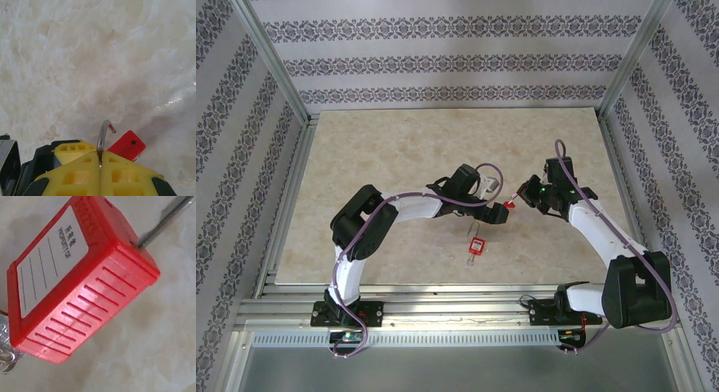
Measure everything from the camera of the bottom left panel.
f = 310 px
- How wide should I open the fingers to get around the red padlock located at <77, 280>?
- Approximately 5.0 cm
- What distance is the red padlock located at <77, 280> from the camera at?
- Approximately 8.5 cm
